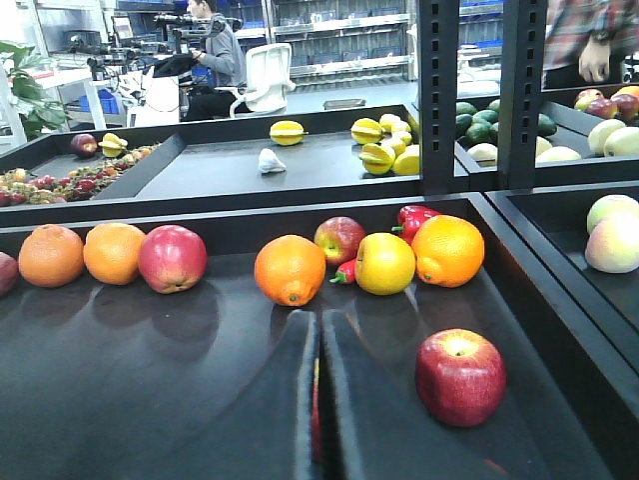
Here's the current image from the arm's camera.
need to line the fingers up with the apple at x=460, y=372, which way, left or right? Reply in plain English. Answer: Compared with the jaws, the apple at x=460, y=372 is off to the right.
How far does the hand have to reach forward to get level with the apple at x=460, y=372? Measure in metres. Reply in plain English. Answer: The forward distance from the fingertips along the gripper's pointing direction to the apple at x=460, y=372 is 0.242 metres.
